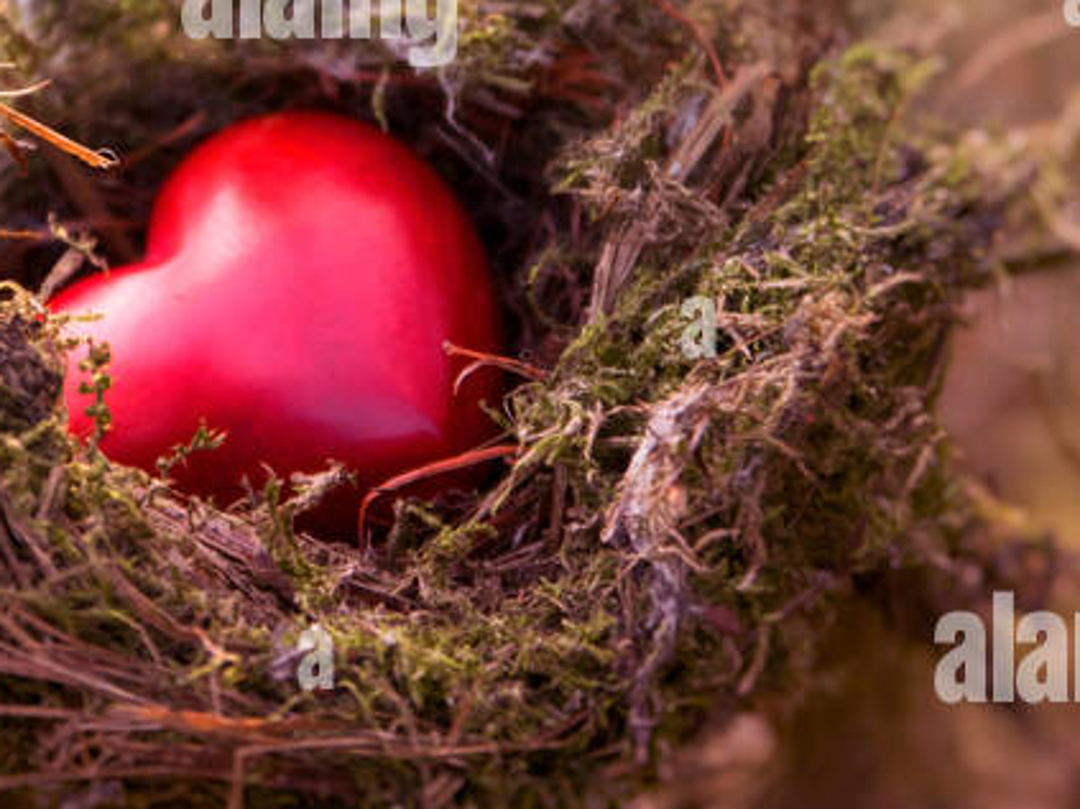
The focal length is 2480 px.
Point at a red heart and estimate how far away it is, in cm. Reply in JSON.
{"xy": [292, 317], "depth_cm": 20.2}
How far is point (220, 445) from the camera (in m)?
0.203
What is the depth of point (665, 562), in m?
0.182
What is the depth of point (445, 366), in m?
0.207
